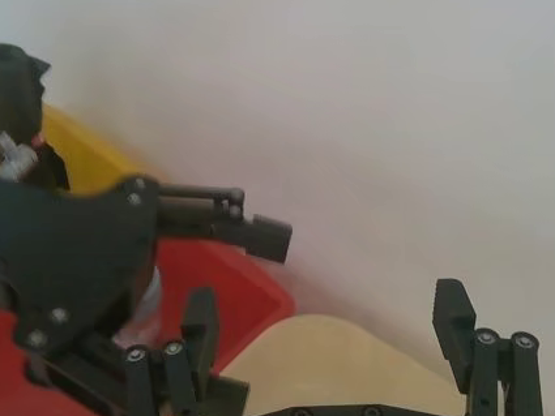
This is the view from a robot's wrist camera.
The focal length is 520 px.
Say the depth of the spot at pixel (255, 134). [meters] 0.39
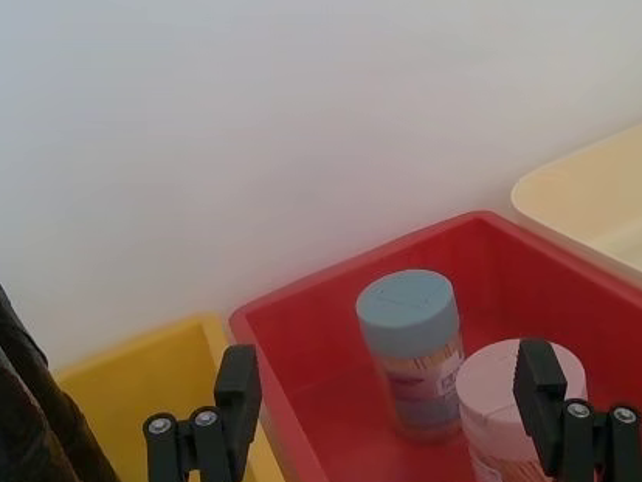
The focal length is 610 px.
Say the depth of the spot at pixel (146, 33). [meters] 0.34
